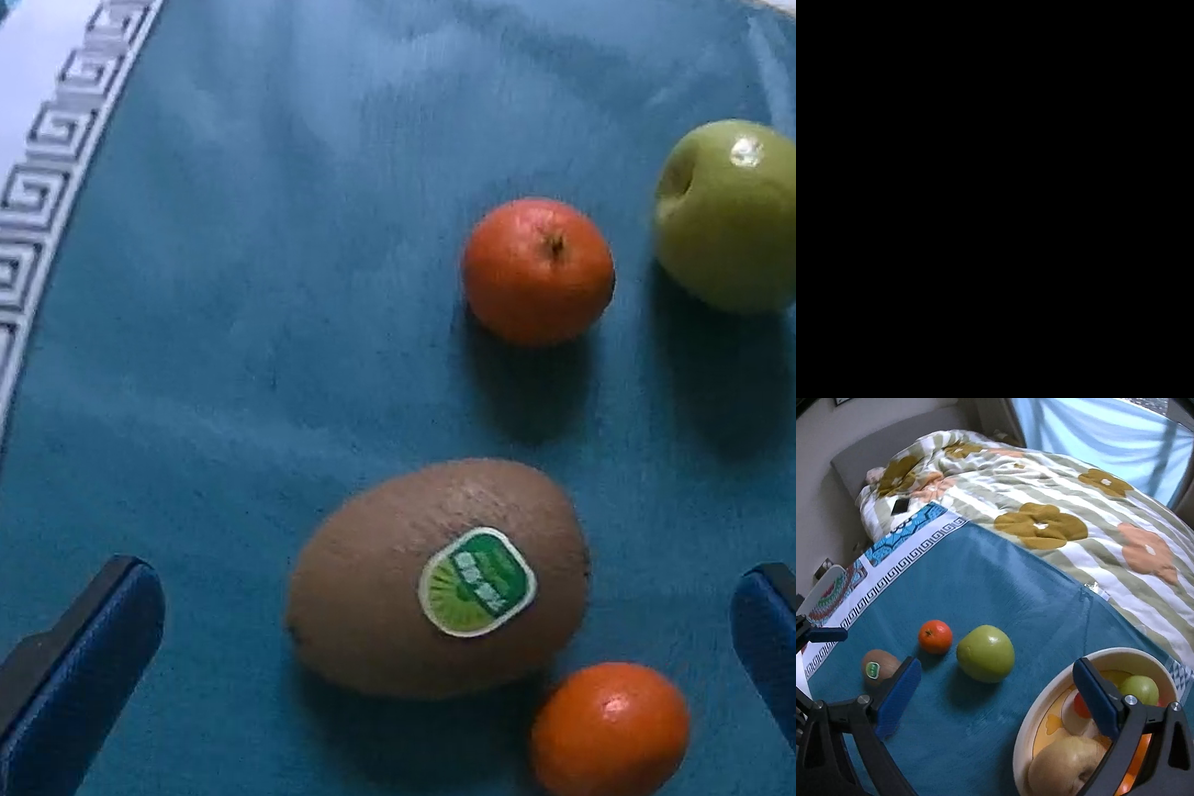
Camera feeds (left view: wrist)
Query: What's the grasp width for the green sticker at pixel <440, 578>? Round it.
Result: It's about 2 cm across.
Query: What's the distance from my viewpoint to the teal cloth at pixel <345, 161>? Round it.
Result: Its depth is about 19 cm.
